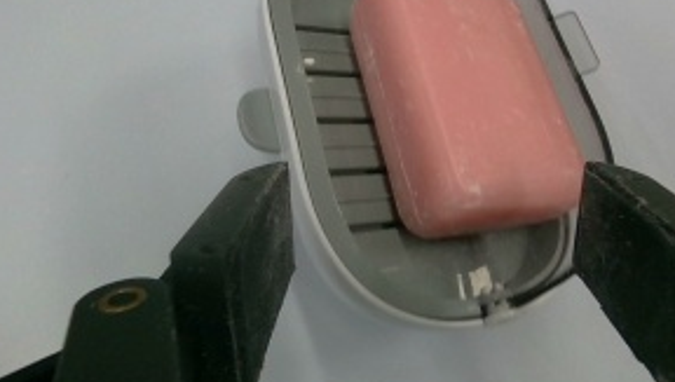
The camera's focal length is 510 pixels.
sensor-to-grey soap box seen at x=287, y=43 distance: 137 millimeters.
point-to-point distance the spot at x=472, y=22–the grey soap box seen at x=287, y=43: 52 millimeters.
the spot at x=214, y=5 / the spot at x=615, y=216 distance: 195 millimeters.
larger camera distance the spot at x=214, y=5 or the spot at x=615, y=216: The spot at x=214, y=5.
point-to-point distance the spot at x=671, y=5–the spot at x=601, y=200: 174 millimeters.
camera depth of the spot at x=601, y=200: 85 millimeters.
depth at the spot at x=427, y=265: 128 millimeters.
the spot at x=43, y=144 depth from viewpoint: 210 millimeters.
